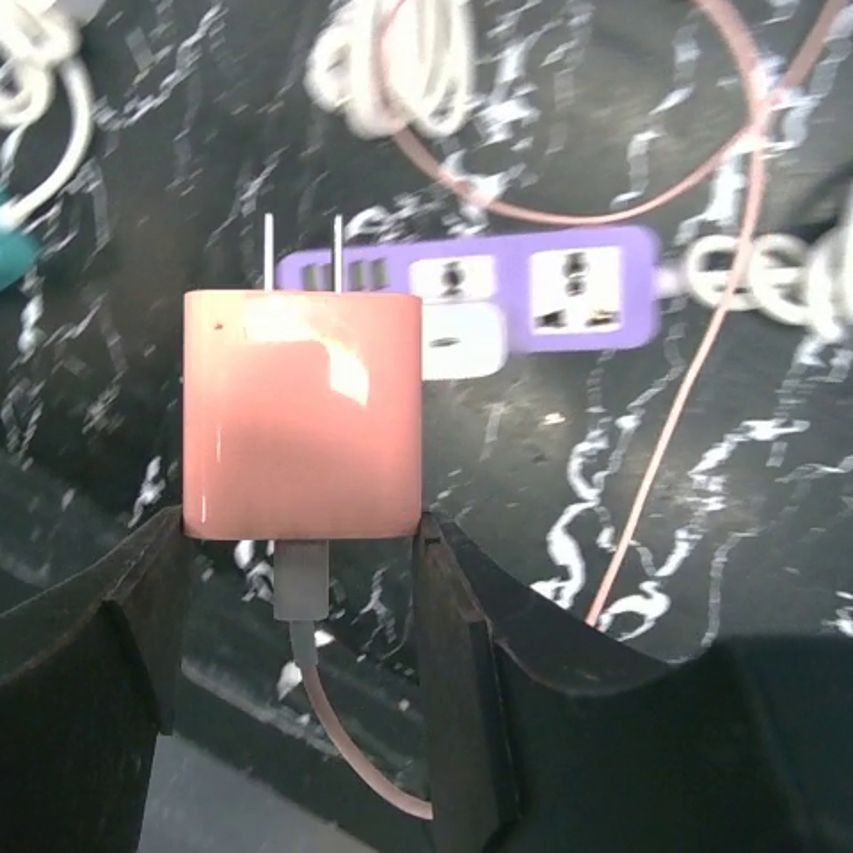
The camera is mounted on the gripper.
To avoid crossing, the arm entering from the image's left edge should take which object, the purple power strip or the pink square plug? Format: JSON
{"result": "the pink square plug"}
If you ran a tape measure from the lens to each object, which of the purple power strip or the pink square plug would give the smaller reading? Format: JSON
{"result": "the pink square plug"}
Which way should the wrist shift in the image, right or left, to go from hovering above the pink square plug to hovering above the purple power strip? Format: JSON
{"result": "right"}
